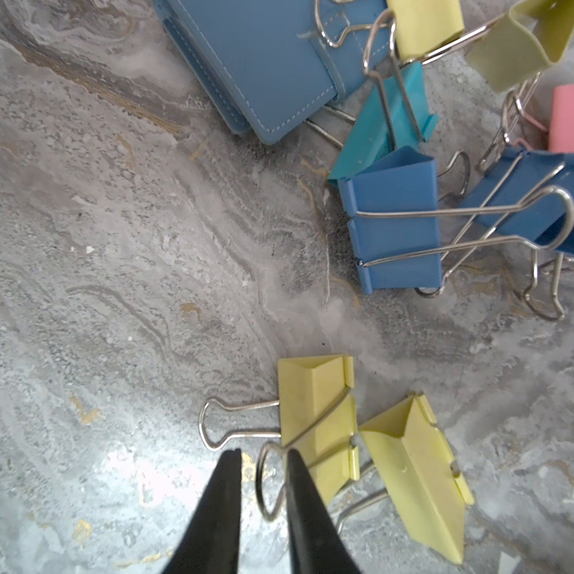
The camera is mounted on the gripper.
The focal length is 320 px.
fingertip-to-blue pouch @ (261, 64) distance	14 cm
the yellow clip @ (314, 412) lateral offset from jaws	Right: 2 cm
the yellow clip @ (314, 412) distance along gripper axis	3 cm
